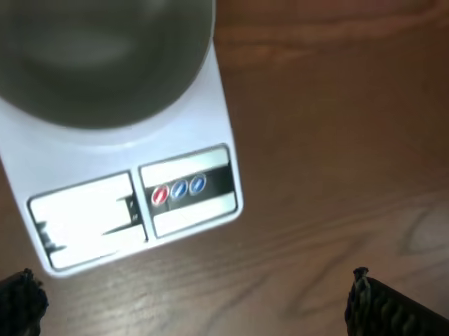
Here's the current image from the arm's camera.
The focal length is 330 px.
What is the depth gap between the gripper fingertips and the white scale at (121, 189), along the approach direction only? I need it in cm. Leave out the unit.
12.6
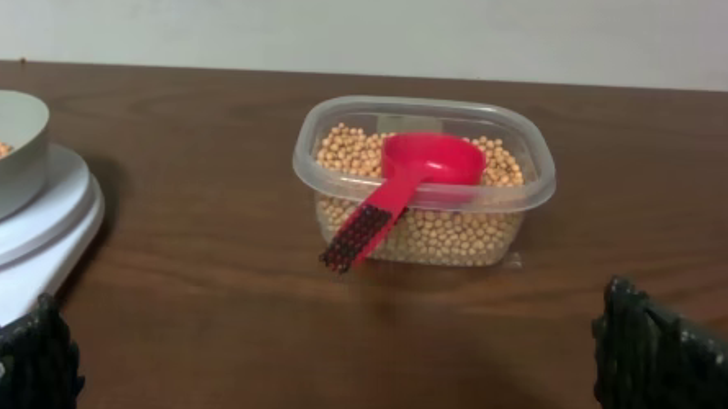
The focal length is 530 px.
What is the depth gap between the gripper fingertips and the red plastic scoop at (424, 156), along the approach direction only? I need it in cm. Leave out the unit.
23.9
